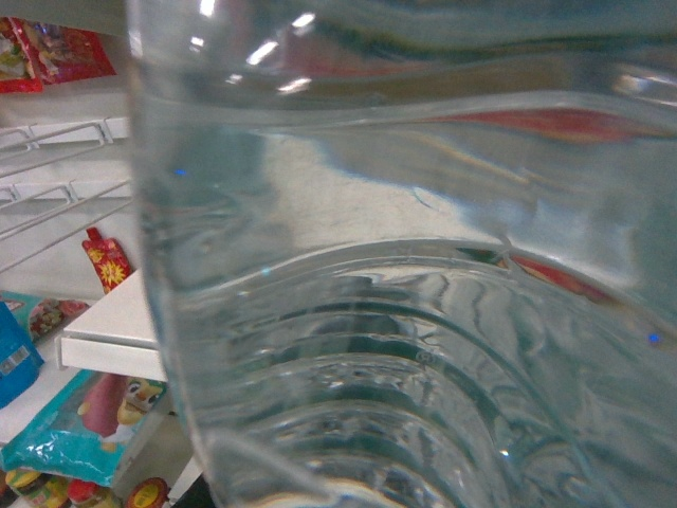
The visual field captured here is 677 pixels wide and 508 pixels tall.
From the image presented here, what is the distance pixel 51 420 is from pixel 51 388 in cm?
12.2

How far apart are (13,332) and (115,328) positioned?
441mm

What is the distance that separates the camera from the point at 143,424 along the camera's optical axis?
0.572 meters

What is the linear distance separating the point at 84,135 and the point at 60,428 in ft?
1.430

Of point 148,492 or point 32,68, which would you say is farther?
point 148,492

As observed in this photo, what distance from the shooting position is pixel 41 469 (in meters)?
0.550

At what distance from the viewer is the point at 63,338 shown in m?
0.407

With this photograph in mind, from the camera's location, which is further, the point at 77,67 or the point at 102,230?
the point at 102,230

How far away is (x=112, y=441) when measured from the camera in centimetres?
54.8

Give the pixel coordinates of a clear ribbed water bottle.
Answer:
(402, 318)

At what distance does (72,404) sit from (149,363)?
337 mm

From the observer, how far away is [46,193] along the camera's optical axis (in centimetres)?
68.4

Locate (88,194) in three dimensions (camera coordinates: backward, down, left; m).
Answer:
(-0.727, -0.124, 0.450)

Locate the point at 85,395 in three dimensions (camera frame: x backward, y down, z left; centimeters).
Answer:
(-61.3, 19.0, 38.4)

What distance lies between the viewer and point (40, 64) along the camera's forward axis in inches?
20.98

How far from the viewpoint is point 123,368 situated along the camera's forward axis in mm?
390

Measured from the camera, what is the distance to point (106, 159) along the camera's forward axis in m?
0.704
